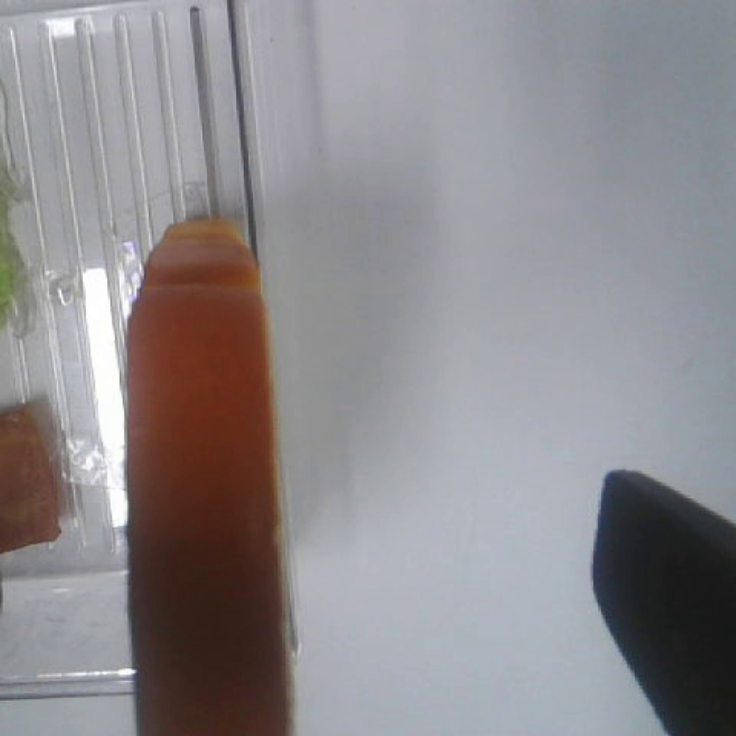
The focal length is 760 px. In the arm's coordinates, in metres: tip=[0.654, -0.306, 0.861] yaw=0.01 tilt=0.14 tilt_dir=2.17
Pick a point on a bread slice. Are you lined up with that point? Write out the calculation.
Bread slice: at (198, 508)
Going straight down, the gripper lands at: (283, 540)
Gap right in the image ≈ -0.010 m
Gap up in the image ≈ 0.017 m
Image right, in the arm's axes = (cos(yaw), sin(yaw)) = (cos(0.01), sin(0.01)) = (1.000, 0.010)
Image up, in the arm's axes = (-sin(yaw), cos(yaw)) = (-0.010, 1.000)
Move = gap right · image right + gap up · image up = -0.010 · (1.000, 0.010) + 0.017 · (-0.010, 1.000) = (-0.010, 0.017) m
Goal = tip + move = (0.654, -0.306) + (-0.010, 0.017) = (0.644, -0.289) m
Length of the move = √((-0.010)² + 0.017²) = 0.01972 m
Lined up (within 0.02 m)? 0.01972 < 0.02, so yes
